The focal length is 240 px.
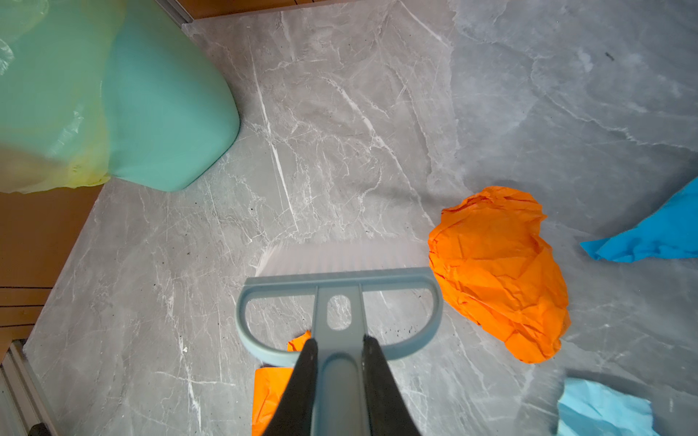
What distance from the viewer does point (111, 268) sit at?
421mm

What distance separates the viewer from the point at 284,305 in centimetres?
27.2

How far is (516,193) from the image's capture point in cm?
19.9

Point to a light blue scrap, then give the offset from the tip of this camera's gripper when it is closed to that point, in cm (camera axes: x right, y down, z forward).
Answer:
[604,410], offset (16.9, 6.8, 6.1)

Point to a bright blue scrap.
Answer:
(650, 233)

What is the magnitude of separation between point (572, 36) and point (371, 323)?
31.6 cm

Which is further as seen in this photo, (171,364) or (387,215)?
(171,364)

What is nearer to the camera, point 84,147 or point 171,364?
point 84,147

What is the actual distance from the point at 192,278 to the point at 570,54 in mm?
487

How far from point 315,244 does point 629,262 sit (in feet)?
0.81

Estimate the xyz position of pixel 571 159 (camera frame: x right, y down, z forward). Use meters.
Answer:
(0.193, -0.040, 0.204)

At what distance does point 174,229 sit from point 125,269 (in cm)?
11.7

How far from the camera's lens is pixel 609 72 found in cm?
21.0

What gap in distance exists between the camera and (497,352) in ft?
0.62

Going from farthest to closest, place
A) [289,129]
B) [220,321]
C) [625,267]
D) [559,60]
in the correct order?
[289,129] > [220,321] > [559,60] > [625,267]

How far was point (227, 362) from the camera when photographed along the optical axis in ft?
0.92

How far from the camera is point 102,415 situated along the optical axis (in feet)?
1.11

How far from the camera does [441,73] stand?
272mm

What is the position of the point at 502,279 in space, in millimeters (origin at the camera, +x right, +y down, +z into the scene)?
(120, 47, 181)
